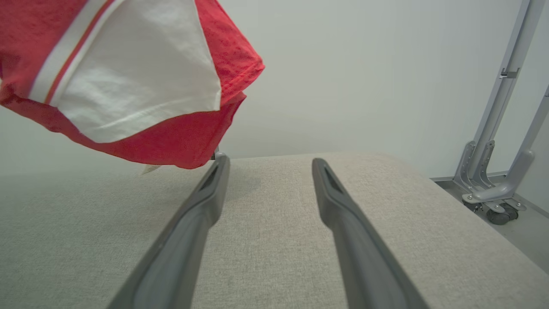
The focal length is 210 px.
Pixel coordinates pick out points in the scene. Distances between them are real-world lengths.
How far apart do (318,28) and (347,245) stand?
0.685 m

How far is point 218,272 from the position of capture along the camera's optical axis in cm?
21.0

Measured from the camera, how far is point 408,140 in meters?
0.779

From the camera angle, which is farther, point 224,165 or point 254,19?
point 254,19

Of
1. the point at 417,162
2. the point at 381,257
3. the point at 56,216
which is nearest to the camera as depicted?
the point at 381,257

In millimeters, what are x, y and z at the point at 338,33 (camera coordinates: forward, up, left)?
(625, 353, -195)

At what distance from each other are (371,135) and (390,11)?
1.267 feet

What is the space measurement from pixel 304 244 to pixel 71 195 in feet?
1.284

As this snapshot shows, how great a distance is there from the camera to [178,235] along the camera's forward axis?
0.066 m

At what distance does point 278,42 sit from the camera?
2.060 feet

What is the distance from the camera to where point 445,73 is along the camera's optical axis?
0.682 metres

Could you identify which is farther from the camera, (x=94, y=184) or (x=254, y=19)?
(x=254, y=19)

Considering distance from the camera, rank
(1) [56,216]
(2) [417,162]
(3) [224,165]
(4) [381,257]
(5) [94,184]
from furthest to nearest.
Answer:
(2) [417,162], (5) [94,184], (1) [56,216], (3) [224,165], (4) [381,257]

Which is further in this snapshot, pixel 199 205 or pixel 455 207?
pixel 455 207

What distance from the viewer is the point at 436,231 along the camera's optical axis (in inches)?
9.93

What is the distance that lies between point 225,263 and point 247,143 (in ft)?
1.833

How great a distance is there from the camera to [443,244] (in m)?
0.235

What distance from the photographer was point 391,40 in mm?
638

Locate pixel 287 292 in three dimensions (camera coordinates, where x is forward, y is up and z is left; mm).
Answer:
(192, -131, -13)

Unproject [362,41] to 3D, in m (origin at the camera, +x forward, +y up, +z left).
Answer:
(0.637, 0.336, -0.272)

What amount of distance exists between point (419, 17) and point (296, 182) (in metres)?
0.656

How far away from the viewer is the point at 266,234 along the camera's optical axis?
9.88 inches

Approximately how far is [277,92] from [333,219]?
0.647 metres
